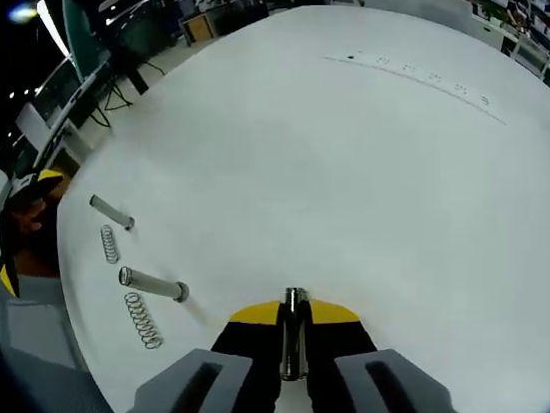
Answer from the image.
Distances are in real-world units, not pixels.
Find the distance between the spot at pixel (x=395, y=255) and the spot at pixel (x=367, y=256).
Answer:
1.9 centimetres.
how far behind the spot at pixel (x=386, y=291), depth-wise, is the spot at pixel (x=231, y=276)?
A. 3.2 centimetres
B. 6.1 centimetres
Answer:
A
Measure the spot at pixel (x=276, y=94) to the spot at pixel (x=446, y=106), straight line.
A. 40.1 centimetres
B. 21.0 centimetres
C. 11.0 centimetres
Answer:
B
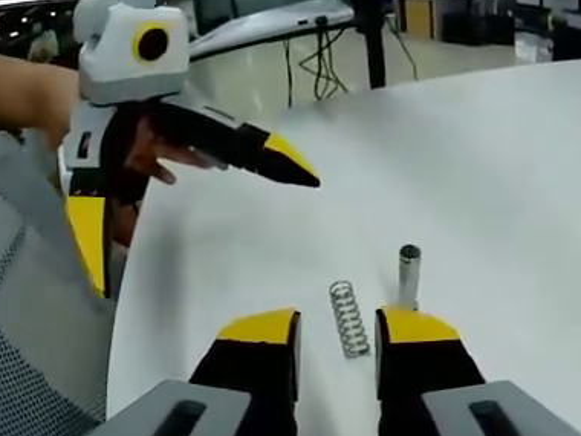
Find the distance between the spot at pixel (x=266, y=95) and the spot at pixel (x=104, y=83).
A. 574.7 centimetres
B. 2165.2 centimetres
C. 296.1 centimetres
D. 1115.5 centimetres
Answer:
C
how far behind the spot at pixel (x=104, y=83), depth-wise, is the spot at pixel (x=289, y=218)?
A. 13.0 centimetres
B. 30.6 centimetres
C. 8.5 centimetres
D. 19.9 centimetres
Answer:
A
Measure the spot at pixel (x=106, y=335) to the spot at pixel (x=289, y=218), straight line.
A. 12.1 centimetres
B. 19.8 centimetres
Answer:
B
